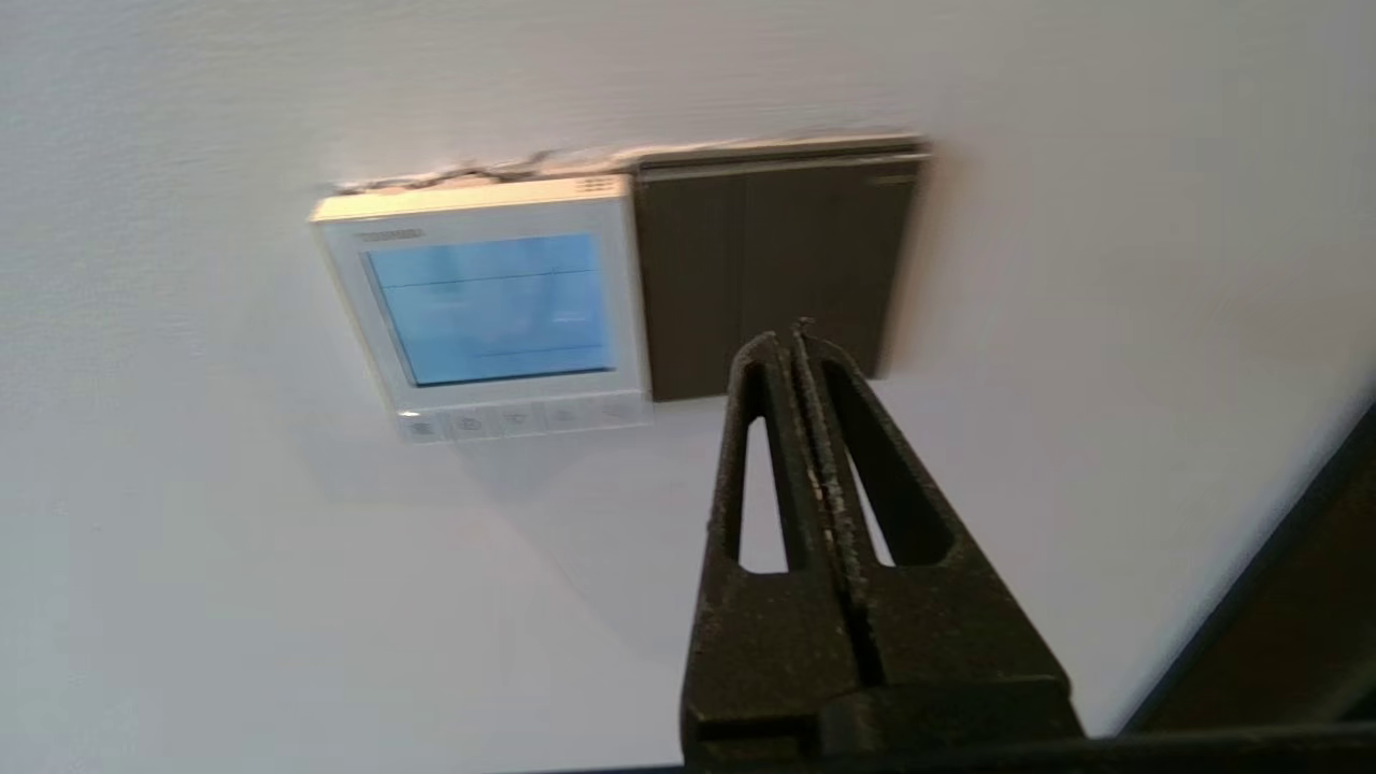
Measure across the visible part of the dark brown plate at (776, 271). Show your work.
Real size ≈ 8.9 cm
Edges: (643, 284), (897, 261)
Apparent size = √((897 − 643)² + (284 − 261)²) = 255 px
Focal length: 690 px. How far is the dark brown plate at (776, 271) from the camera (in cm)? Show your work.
Distance from the camera = focal length × real size ÷ apparent size = 690 × 8.9 ÷ 255 = 24.1 cm
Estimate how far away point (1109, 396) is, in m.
0.299
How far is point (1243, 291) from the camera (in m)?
0.277
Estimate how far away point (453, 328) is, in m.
0.235
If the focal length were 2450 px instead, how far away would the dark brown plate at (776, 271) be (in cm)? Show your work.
Distance from the camera = focal length × real size ÷ apparent size = 2450 × 8.9 ÷ 255 = 85.5 cm
